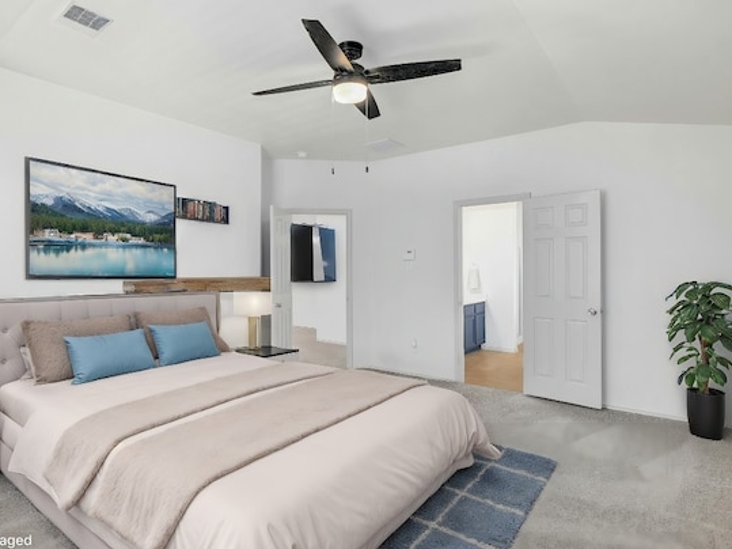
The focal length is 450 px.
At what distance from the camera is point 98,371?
2.83m

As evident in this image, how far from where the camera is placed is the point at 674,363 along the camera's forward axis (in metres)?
4.00

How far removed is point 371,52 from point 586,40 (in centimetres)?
130

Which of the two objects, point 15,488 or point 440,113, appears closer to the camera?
point 15,488

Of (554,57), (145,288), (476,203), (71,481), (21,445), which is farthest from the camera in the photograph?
(476,203)

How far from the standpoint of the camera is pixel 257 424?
2.06 metres

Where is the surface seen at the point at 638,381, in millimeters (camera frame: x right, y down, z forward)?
(2442, 959, 4134)

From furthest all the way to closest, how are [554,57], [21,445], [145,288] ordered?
[145,288], [554,57], [21,445]

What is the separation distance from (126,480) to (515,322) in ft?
20.8

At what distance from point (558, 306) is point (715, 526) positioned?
7.63 feet

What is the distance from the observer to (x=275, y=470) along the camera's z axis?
1.67 m

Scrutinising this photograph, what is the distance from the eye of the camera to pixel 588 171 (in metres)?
4.36

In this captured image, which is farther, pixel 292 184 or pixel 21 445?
pixel 292 184

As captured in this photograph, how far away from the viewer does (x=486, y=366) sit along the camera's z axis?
607cm

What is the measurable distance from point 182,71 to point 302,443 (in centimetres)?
278

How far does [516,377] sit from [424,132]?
3072mm

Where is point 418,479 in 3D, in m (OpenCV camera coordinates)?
(0.25, 0.97, 2.13)

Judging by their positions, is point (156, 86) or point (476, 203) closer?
point (156, 86)

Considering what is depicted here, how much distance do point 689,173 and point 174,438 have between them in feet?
14.4

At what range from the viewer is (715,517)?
243 centimetres

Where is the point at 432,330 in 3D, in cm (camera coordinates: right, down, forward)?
(79, 68, 538)

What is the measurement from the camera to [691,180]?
3.91 meters

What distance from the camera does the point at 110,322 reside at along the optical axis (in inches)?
128
